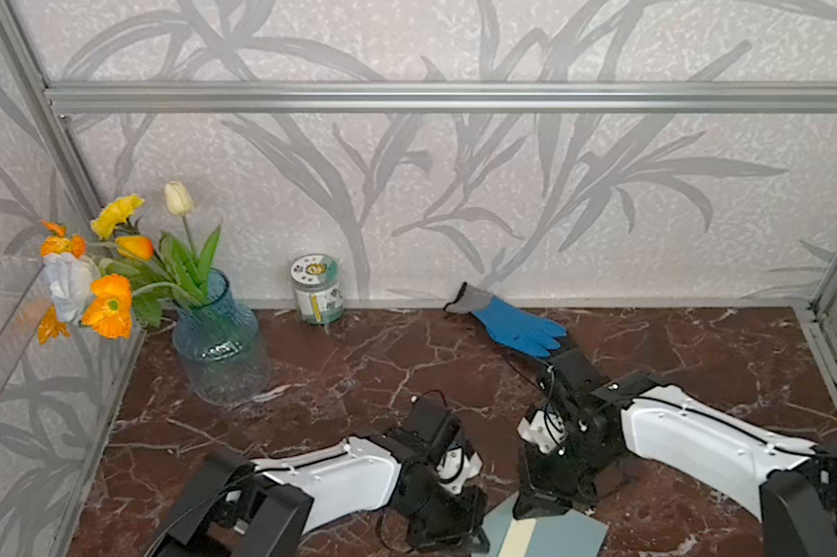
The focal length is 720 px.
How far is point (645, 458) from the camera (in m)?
0.691
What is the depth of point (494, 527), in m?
0.955
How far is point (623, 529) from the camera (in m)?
0.969
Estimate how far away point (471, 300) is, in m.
1.235
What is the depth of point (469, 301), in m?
1.234
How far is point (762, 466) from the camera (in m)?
0.558
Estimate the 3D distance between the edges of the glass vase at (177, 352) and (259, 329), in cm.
11.7
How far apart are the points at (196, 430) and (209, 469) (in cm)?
56.2
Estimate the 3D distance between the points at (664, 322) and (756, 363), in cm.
16.0
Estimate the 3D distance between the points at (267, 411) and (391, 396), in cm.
19.1
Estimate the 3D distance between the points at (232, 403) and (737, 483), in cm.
77.5
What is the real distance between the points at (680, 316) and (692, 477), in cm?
63.3
